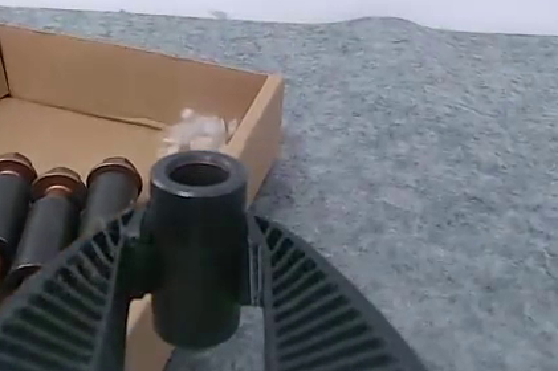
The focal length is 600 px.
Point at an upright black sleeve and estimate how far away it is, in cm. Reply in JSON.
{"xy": [196, 239], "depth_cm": 10.5}
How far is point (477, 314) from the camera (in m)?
0.195
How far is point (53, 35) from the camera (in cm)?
28.3
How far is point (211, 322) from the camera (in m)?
0.111
